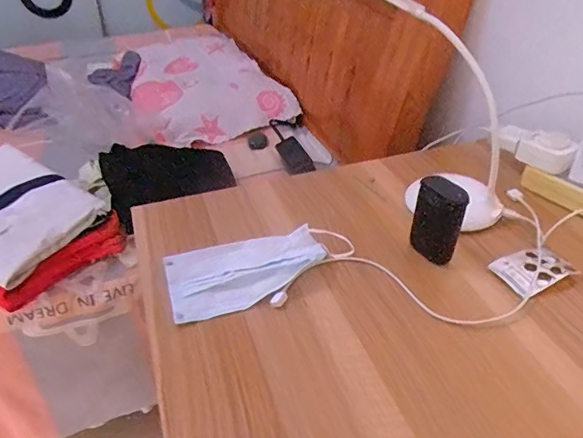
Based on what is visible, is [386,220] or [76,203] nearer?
[386,220]

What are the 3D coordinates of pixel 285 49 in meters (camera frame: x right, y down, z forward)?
(-0.015, -0.441, 1.208)

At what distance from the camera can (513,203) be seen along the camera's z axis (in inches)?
23.58

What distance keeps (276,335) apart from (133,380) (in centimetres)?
63.8

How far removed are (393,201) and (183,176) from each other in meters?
0.56

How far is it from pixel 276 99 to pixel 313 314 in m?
0.86

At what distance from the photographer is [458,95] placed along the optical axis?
0.84 meters

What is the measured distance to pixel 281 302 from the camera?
0.47 m

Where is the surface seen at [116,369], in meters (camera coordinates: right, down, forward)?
(-0.347, 0.299, 0.921)

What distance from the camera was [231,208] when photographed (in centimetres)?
59.2

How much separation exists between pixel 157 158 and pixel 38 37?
2.867ft

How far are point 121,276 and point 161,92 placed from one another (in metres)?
0.61

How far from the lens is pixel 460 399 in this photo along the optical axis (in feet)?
1.28

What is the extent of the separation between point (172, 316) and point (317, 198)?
0.842 ft

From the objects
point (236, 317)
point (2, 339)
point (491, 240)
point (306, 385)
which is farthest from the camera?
point (2, 339)

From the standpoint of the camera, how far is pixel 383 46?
86.7cm

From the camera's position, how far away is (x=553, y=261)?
503 mm

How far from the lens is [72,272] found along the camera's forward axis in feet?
2.60

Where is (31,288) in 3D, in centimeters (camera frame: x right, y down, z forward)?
(-42.3, 11.4, 75.8)

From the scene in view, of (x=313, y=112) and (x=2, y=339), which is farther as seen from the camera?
(x=313, y=112)

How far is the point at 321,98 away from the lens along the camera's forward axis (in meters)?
1.13

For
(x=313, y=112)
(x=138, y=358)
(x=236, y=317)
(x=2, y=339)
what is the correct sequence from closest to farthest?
(x=236, y=317) → (x=2, y=339) → (x=138, y=358) → (x=313, y=112)

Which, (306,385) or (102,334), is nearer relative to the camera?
(306,385)
